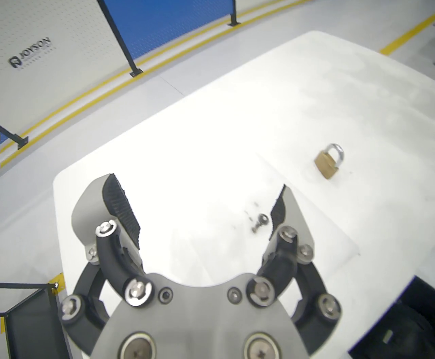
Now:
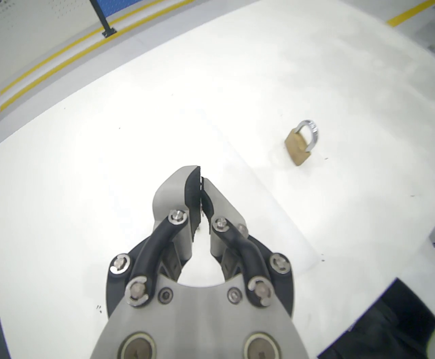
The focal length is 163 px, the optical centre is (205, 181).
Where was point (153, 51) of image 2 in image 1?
[196, 94]
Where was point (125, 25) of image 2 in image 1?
[151, 66]
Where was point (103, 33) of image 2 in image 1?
[130, 73]
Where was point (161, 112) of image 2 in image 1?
[209, 141]
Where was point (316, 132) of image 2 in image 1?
[342, 152]
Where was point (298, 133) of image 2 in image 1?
[327, 153]
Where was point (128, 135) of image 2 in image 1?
[184, 159]
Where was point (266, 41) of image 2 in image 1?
[287, 82]
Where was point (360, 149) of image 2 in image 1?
[377, 164]
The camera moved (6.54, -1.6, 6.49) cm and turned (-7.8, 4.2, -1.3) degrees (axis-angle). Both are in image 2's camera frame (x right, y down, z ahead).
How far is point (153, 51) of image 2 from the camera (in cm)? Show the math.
In image 1: (196, 94)
Lens distortion: too large to triangulate
Depth by eye ≈ 36.4 cm
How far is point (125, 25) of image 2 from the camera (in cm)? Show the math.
In image 1: (151, 66)
Lens distortion: too large to triangulate
Depth by eye ≈ 149.1 cm
